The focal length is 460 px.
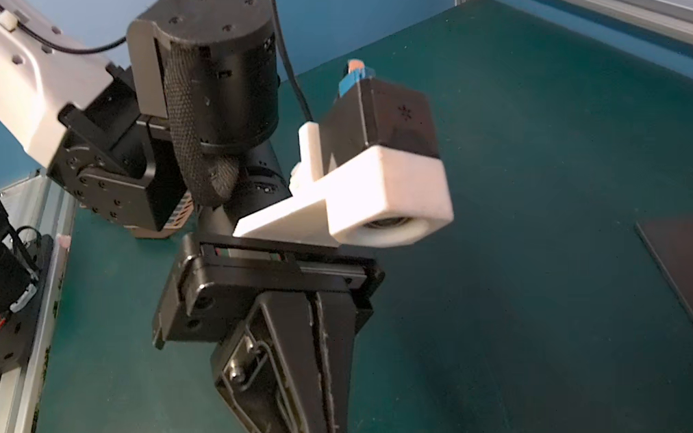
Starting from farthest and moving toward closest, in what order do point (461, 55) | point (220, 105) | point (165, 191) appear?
point (461, 55) > point (165, 191) > point (220, 105)

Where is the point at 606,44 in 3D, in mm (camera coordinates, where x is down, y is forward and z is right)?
(-198, 648, 312)

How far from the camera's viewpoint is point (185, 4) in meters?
0.213

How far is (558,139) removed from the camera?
0.534m

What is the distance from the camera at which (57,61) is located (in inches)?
9.35

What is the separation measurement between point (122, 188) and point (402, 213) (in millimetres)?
180

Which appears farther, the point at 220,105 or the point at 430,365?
the point at 430,365

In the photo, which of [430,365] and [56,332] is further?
[56,332]

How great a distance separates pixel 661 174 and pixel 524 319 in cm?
19.8

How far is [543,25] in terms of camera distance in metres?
0.725

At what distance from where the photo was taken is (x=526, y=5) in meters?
0.763

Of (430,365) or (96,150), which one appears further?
(430,365)

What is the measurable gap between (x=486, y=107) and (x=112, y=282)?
0.489 meters

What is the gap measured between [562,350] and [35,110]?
379mm

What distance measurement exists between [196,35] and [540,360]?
310 millimetres

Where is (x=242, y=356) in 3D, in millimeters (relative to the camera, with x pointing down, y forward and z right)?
(57, 195, -46)

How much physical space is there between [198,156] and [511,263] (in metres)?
0.298

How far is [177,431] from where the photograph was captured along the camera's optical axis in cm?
35.5

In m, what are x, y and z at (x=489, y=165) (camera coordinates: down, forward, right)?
(-0.050, 0.525, 0.143)

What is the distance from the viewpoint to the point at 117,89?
0.838 ft

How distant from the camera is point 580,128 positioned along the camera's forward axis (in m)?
0.541

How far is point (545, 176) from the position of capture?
496 millimetres

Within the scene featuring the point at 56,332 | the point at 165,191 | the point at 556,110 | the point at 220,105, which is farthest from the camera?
the point at 556,110
